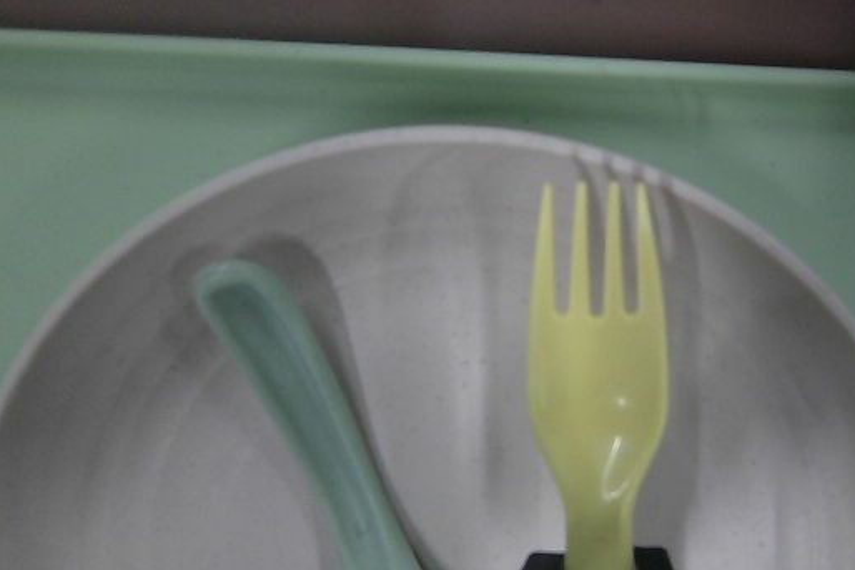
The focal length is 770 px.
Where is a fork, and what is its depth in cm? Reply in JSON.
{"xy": [598, 364], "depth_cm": 15.3}
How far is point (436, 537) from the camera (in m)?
0.175
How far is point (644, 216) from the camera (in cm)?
15.3
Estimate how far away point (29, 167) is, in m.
0.161
